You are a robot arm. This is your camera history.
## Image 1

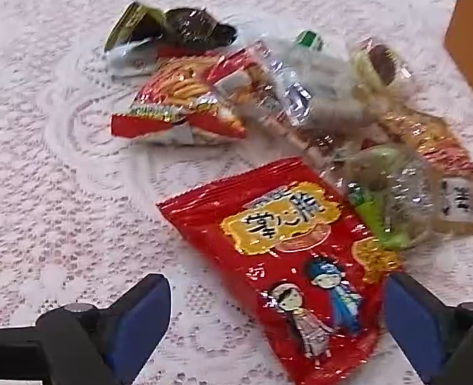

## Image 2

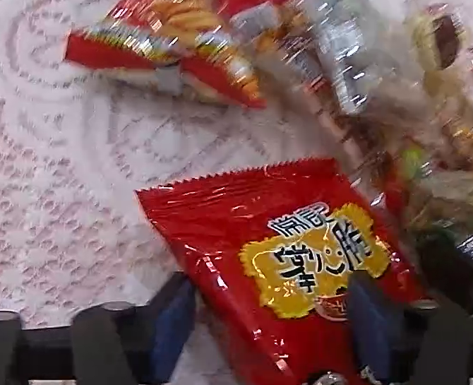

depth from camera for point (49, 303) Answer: 16.1 centimeters
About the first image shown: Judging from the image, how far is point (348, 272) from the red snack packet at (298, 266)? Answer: 2.3 centimeters
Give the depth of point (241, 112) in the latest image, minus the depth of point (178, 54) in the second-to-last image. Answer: -12.0 centimeters
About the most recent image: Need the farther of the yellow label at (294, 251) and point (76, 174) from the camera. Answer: point (76, 174)
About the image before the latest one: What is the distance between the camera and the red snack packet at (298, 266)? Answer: 22.9 centimeters
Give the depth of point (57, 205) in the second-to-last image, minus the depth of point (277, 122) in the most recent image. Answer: 4.9 centimeters
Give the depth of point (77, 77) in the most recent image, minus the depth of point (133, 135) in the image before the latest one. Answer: -9.1 centimeters
